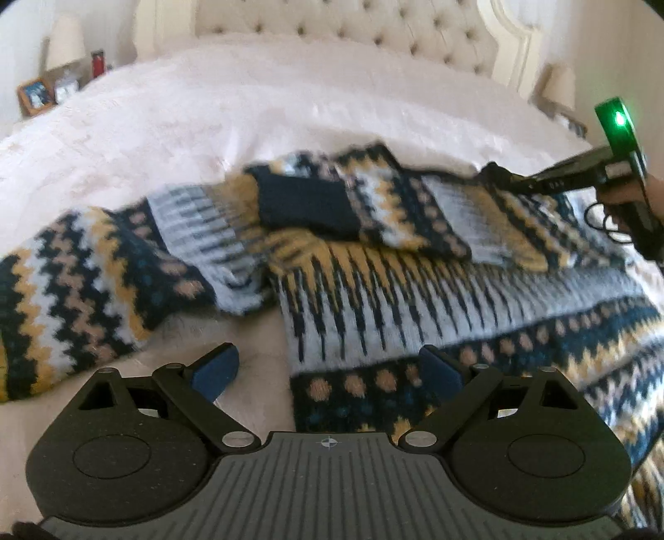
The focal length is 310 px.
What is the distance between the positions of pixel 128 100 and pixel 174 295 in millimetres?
515

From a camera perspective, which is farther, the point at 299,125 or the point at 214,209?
the point at 299,125

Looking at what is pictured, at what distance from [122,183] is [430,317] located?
256 millimetres

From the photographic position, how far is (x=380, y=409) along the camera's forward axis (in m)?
0.125

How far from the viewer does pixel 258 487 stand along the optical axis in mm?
47

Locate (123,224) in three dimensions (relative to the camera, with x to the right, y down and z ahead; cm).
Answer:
(-12.9, -3.6, 16.2)

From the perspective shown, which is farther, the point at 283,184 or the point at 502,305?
the point at 283,184

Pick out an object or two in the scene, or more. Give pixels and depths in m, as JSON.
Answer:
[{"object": "tufted headboard", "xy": [353, 33], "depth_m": 0.897}, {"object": "knitted sweater", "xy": [373, 290], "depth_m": 0.165}]

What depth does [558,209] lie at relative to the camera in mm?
294

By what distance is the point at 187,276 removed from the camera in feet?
0.430

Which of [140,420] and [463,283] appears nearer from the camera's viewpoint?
[140,420]

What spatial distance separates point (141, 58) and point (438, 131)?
1156 millimetres

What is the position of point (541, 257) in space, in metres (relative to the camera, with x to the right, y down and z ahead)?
(0.182, -0.020, 0.219)

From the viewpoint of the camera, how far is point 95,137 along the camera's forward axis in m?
0.280

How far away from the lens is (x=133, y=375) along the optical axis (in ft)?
0.382

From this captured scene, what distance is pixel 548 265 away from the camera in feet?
0.696

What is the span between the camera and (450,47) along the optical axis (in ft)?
3.096

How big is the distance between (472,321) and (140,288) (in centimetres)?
17.2
